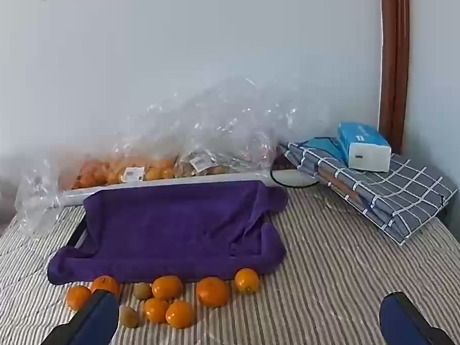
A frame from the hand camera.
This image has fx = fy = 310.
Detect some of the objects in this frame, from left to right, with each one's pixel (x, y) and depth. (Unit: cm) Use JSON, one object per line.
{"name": "orange citrus fruit", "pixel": [76, 296], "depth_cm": 37.0}
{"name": "orange citrus fruit", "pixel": [107, 283], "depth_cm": 38.5}
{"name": "small brown fruit", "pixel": [129, 318], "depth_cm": 35.4}
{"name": "orange citrus fruit", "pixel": [155, 309], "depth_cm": 36.3}
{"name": "orange citrus fruit", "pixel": [166, 287], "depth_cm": 39.2}
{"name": "orange citrus fruit", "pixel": [180, 314], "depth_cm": 35.4}
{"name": "purple towel", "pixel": [191, 232], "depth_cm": 51.2}
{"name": "orange citrus fruit", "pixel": [213, 291], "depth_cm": 37.9}
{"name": "clear plastic bag", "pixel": [239, 125], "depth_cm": 63.9}
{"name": "orange citrus fruit", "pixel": [246, 280], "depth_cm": 39.2}
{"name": "blue white box", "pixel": [363, 148], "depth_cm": 56.9}
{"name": "checkered folded cloth", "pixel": [399, 200], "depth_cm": 50.0}

